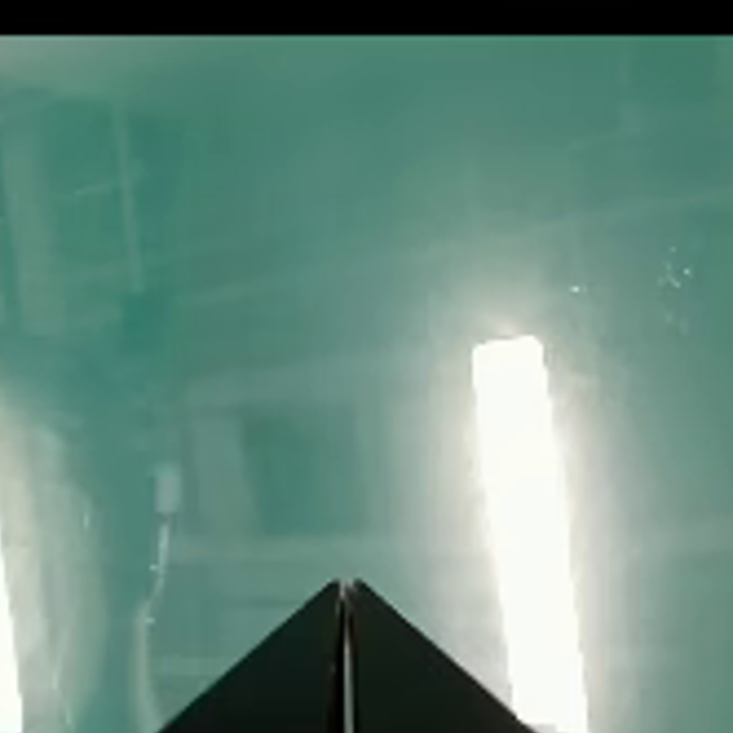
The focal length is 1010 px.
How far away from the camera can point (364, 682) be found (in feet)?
0.413

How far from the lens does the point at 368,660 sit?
0.130 m

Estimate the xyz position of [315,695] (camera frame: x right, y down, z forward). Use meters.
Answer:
(-0.006, 0.040, 0.121)

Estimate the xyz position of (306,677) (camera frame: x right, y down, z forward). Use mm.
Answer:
(-7, 39, 124)

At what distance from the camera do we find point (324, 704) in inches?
4.98

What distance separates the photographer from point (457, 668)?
0.128m

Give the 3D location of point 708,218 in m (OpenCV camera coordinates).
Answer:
(0.094, -0.040, 0.294)

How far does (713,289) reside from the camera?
294 millimetres

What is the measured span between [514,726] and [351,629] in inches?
1.48

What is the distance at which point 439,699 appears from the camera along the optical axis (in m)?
0.117

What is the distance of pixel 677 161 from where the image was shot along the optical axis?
0.298m

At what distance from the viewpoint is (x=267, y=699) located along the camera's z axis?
0.117 metres

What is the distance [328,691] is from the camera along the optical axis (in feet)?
0.425
